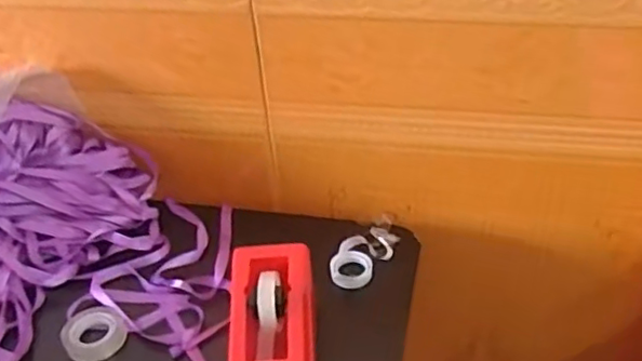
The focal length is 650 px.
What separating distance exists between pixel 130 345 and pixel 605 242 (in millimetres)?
455

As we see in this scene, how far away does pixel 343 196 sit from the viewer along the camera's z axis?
2.169 feet

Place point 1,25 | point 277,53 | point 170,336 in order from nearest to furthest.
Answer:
point 170,336, point 277,53, point 1,25

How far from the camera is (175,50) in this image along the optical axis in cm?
60.2

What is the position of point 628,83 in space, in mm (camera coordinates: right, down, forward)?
(251, -79, 528)

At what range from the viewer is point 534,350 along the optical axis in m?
0.77

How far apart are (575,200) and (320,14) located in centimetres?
29.6

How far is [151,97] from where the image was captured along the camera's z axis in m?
0.65

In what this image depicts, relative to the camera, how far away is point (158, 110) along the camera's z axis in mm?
660

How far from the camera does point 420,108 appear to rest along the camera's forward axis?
0.59 m

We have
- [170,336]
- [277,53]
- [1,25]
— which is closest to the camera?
[170,336]

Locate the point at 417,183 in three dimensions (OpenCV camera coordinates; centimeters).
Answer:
(9.5, 0.3, 64.1)

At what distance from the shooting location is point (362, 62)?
575 millimetres

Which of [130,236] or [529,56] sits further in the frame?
[130,236]

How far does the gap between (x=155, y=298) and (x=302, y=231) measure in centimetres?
20.2

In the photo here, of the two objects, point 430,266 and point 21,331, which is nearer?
point 21,331

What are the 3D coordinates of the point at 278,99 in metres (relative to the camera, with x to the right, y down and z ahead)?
(-0.039, -0.074, 0.612)

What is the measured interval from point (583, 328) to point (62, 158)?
1.939 feet

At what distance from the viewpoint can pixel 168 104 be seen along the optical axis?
0.66 m

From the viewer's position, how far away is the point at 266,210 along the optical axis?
70.4 centimetres

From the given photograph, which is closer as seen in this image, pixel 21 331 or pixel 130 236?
pixel 21 331

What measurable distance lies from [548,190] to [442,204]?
0.10m

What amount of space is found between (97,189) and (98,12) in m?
0.16
